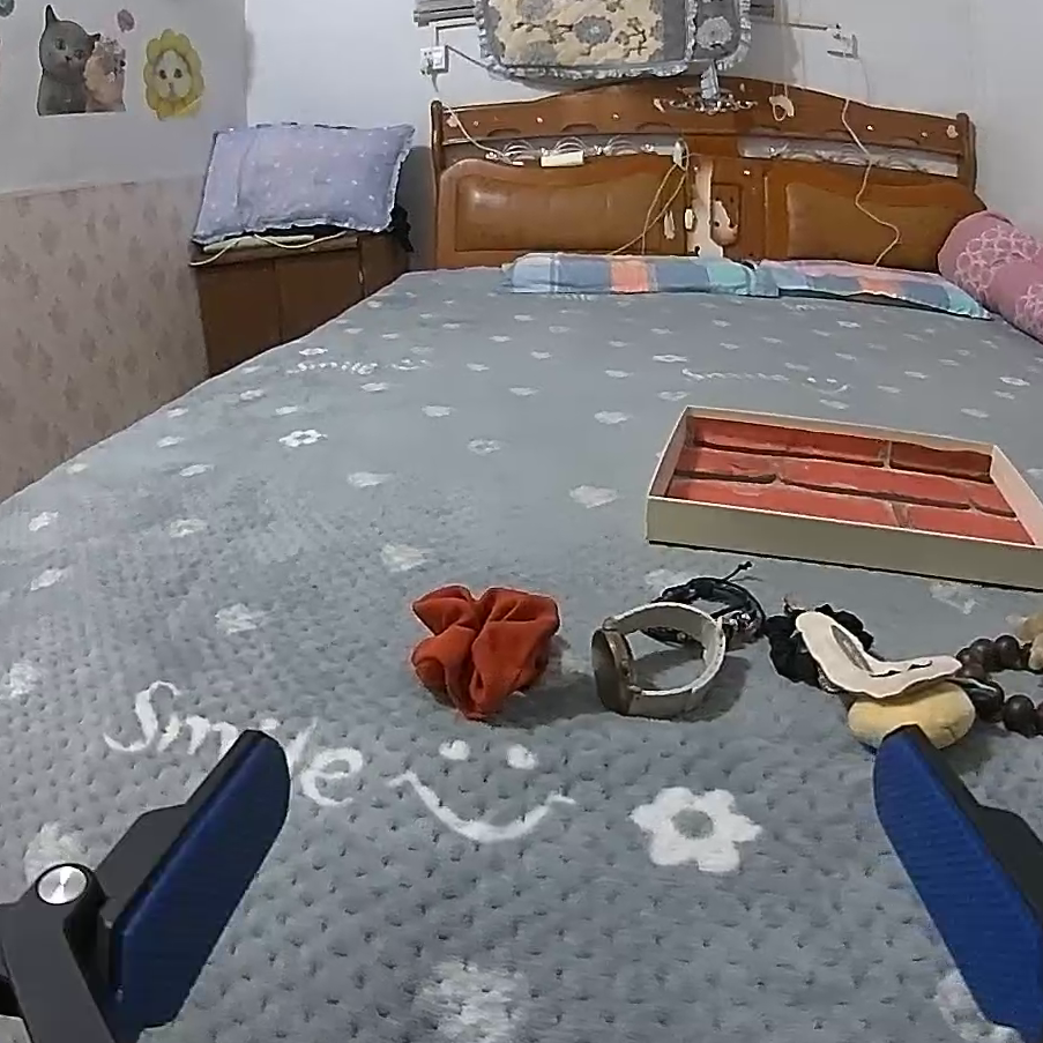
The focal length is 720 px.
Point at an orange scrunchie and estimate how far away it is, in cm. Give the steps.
Position in the image: (484, 648)
Opposite edges: (415, 650), (547, 657)
Size in pixels = √((547 − 415)² + (657 − 650)²) = 132 px
True size ≈ 6.5 cm
Depth = focal length × true size / size in pixels = 720 × 6.5 / 132 = 35.5 cm
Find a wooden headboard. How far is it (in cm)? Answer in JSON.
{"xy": [766, 173], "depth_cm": 195.4}
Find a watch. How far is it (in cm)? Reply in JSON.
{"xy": [625, 695], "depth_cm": 34.4}
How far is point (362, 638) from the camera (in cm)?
40.1
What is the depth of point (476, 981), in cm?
21.5
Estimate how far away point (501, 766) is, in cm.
30.5
